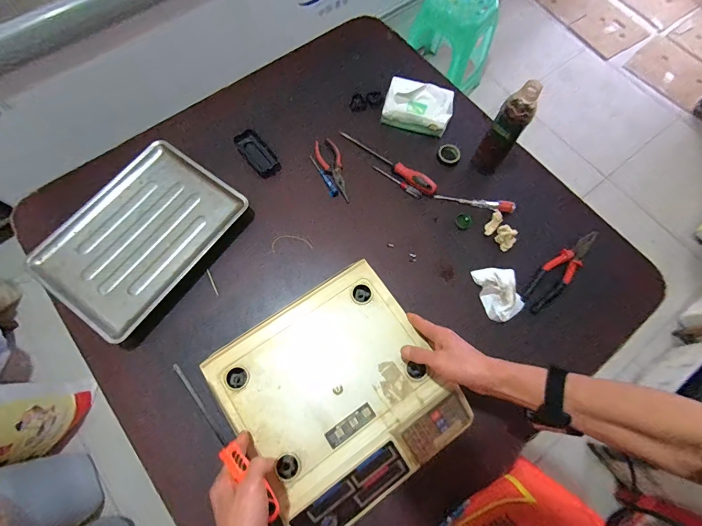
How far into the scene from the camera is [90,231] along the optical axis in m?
0.672

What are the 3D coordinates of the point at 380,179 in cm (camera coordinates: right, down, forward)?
(6.2, -17.6, 76.4)

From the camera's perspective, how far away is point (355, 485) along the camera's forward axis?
20.76 inches

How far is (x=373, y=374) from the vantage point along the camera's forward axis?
56.6cm

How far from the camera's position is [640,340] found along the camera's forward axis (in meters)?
1.364

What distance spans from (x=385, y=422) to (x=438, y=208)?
0.423 m

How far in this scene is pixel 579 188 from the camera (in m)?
1.756

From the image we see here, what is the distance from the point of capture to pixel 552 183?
778 millimetres

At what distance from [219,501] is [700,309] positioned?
5.916 feet

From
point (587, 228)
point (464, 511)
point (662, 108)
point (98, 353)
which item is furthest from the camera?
point (662, 108)

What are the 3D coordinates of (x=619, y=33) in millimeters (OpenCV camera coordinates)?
(1397, -1192, 1873)

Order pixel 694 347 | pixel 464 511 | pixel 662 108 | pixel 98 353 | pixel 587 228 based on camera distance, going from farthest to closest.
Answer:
pixel 662 108 > pixel 694 347 > pixel 587 228 > pixel 98 353 > pixel 464 511

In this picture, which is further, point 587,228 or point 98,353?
point 587,228

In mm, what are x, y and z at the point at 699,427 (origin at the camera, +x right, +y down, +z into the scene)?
(339, 160, 350)

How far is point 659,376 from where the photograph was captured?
1.230 m

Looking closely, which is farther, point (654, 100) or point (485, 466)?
point (654, 100)

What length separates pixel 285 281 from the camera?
2.287ft

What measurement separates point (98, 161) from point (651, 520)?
1769 mm

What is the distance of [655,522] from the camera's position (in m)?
1.039

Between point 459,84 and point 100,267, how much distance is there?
5.367 feet

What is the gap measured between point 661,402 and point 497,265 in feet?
1.212

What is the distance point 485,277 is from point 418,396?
273 millimetres

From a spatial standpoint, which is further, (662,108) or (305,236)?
(662,108)
